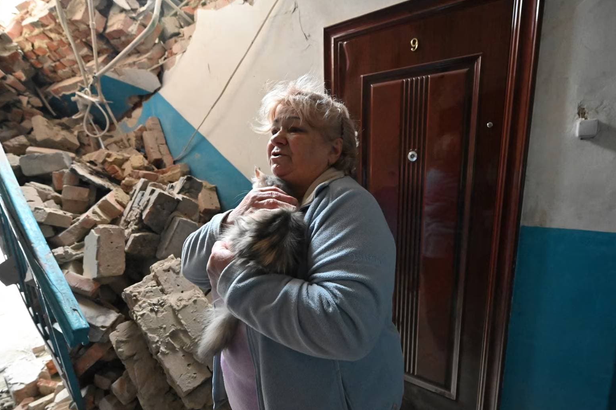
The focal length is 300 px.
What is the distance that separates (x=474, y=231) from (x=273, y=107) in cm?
106

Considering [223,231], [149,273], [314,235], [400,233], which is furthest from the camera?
[149,273]

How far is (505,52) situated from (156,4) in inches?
111

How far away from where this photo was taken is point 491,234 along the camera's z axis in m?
1.31

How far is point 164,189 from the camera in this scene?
2.44 meters

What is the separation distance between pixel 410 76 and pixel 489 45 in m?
0.35

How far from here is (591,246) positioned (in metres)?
1.10

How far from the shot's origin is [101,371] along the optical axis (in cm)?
191

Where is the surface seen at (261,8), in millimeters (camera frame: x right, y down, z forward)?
(-305, -1330, 2098)

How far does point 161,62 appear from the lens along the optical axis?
10.1 ft

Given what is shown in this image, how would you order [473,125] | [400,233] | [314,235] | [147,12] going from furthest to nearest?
[147,12]
[400,233]
[473,125]
[314,235]

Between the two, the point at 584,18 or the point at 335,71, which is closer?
the point at 584,18

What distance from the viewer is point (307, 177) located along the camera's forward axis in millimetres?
959

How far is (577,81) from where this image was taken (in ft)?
3.54

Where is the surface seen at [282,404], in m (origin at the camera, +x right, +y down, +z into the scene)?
(-0.06, 0.50, 0.73)

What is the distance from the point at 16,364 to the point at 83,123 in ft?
8.45

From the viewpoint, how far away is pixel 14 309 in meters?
4.60

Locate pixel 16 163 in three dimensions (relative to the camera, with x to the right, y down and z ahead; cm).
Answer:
(-258, -36, 288)

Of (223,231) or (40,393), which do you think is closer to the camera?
(223,231)

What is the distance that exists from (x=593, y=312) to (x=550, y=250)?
288 millimetres

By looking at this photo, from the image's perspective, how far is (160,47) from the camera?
3.10m

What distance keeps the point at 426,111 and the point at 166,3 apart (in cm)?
282

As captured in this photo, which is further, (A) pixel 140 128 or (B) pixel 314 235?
(A) pixel 140 128
